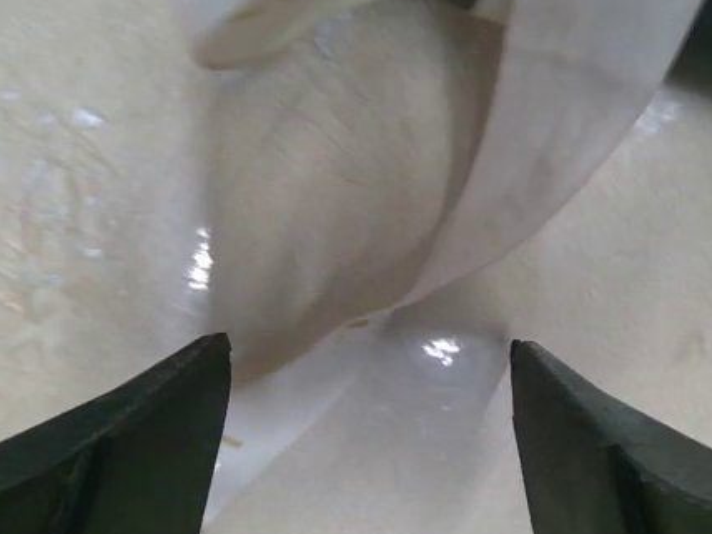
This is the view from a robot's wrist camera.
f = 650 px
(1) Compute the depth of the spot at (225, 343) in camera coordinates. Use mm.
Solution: I'd say 149 mm.
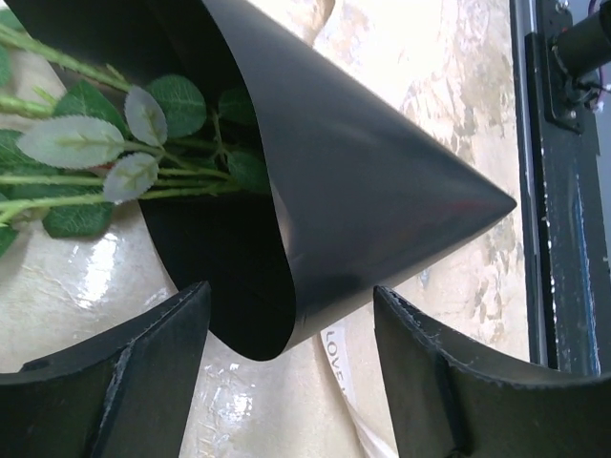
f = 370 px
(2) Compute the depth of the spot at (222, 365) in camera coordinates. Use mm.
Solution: I'd say 222 mm.
